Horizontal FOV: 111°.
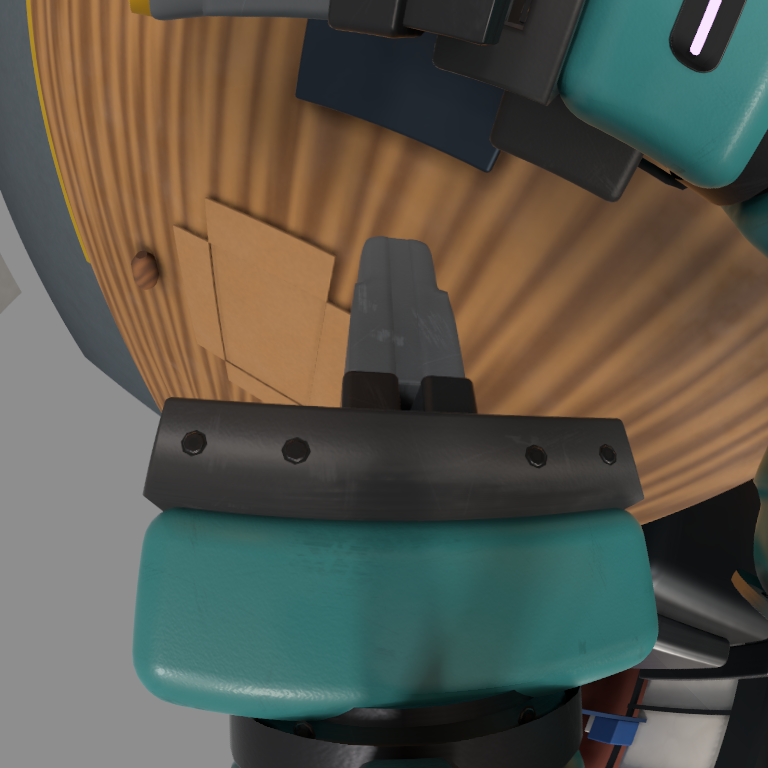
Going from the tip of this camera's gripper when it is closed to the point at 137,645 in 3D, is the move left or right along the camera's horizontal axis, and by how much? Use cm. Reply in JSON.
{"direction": "left", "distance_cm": 3.8}

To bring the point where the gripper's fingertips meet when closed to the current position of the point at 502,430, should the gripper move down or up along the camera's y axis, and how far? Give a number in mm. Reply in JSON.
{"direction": "down", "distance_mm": 42}

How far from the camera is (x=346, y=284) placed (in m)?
0.30

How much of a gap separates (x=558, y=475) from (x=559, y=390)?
236mm

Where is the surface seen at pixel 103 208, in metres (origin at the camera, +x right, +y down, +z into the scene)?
(-0.339, -0.212, 0.361)

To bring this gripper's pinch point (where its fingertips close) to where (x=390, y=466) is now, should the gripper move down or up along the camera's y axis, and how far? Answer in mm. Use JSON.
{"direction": "down", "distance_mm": 47}

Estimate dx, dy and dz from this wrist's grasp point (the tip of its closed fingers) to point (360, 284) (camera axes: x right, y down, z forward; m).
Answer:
(-0.007, 0.008, -0.030)

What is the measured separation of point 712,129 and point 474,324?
0.24 meters

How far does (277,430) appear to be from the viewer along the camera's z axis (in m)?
0.07

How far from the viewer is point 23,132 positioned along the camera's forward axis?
1.56 meters

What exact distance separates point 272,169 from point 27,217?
14.166 ft

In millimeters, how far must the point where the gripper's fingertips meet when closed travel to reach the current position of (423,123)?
107

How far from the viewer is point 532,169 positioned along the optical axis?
0.568 ft

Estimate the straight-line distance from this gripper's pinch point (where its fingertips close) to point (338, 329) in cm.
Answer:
21.3

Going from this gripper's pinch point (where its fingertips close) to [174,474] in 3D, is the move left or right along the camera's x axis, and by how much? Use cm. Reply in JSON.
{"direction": "left", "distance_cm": 3.6}

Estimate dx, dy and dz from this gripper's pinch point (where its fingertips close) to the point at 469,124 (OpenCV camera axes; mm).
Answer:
(40, -91, 31)

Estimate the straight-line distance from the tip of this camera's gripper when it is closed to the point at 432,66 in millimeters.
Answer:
118

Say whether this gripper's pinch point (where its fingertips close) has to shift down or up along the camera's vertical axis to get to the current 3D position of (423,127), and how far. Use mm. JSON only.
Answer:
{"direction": "up", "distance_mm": 96}

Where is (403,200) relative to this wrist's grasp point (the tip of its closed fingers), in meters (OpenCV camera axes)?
(0.010, -0.078, 0.095)

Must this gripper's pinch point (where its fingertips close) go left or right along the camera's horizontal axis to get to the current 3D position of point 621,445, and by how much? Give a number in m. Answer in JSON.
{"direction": "right", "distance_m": 0.049}
